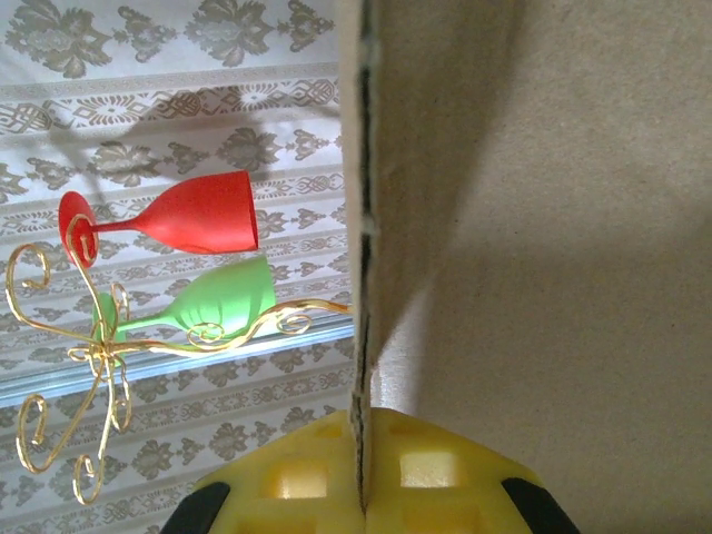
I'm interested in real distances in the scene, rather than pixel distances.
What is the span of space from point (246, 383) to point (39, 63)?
2.145ft

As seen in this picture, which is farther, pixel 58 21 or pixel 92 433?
pixel 92 433

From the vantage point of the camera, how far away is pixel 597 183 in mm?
134

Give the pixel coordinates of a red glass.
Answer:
[190, 213]

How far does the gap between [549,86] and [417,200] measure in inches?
1.91

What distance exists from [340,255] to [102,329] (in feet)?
1.338

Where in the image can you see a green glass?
(217, 306)

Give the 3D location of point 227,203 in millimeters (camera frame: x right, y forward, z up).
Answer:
(-123, 406, 60)

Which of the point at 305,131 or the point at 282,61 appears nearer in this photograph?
the point at 282,61

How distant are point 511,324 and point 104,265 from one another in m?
0.607

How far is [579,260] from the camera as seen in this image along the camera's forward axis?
14.3 cm

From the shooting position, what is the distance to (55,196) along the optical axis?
0.477m

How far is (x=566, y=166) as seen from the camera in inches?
5.13

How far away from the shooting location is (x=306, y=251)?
0.700 meters

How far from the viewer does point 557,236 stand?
0.138 meters

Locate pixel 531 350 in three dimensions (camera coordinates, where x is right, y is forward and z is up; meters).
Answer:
(0.062, 0.155, -0.030)

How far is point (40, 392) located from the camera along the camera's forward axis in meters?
0.807

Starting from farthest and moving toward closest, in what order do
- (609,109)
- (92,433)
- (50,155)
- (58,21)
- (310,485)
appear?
1. (92,433)
2. (50,155)
3. (58,21)
4. (609,109)
5. (310,485)

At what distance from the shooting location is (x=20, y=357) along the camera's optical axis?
747 millimetres
